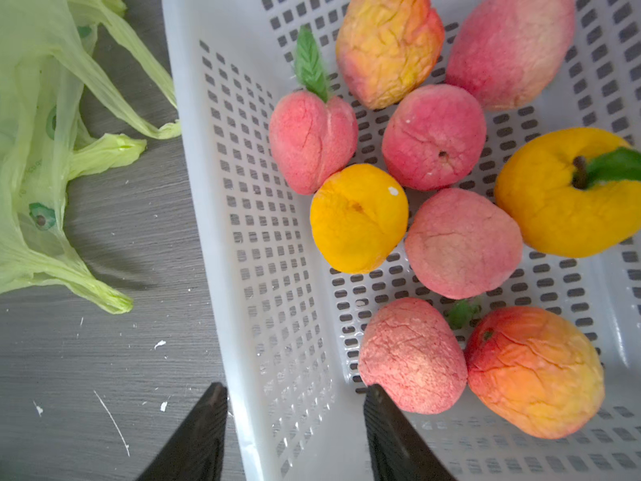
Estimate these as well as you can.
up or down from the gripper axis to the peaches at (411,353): down
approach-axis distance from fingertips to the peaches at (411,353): 0.052 m
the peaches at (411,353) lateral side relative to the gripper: right
